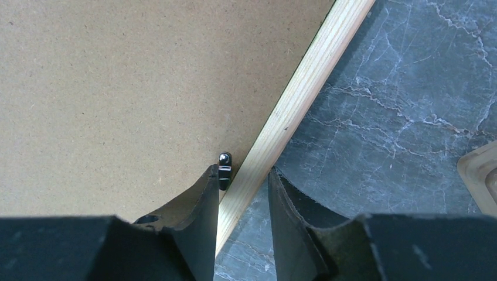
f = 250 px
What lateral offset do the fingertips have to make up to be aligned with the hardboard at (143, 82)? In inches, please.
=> left 2.3
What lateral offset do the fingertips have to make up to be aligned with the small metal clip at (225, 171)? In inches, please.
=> left 0.5
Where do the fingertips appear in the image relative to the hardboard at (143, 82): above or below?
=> below
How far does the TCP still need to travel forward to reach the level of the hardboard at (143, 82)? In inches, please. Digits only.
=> 1.5
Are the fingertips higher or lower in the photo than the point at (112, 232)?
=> higher
